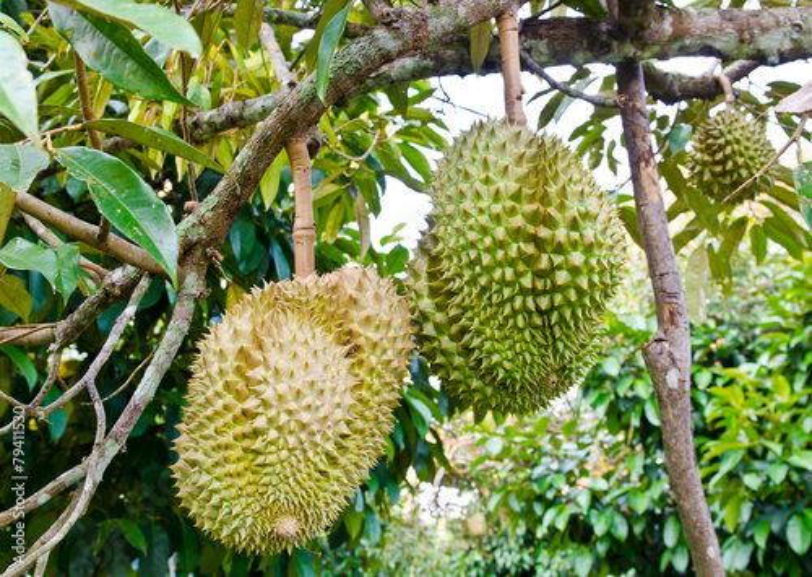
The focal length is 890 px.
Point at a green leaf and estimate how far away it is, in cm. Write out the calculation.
Position in the image: (114, 54)
Opposite edges: (51, 7), (194, 106)
Apparent size = √((194 - 51)² + (106 - 7)²) = 174 px
Actual size ≈ 11.8 cm
Depth = focal length × actual size / apparent size = 890 × 11.8 / 174 = 60.4 cm
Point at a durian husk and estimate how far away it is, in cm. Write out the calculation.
Position in the image: (513, 270)
Opposite edges: (507, 410), (523, 127)
Apparent size = √((523 - 507)² + (410 - 127)²) = 283 px
Actual size ≈ 26.3 cm
Depth = focal length × actual size / apparent size = 890 × 26.3 / 283 = 82.7 cm
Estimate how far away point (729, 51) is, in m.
0.983
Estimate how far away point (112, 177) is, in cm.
60.8
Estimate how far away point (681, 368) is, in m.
0.927
